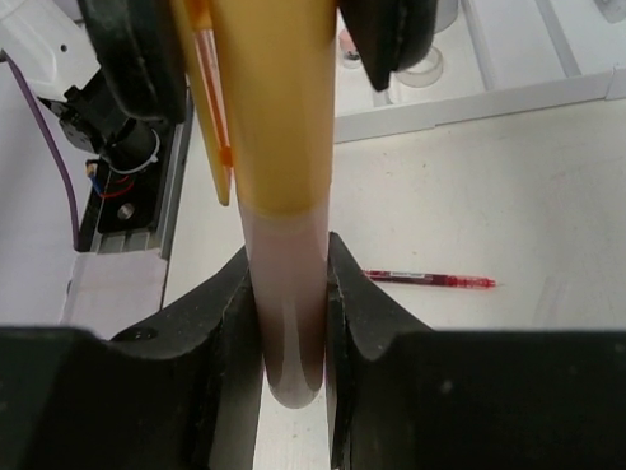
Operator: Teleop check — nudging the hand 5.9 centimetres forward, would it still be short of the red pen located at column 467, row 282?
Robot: yes
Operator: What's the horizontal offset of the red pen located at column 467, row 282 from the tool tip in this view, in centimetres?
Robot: right by 13.0 centimetres
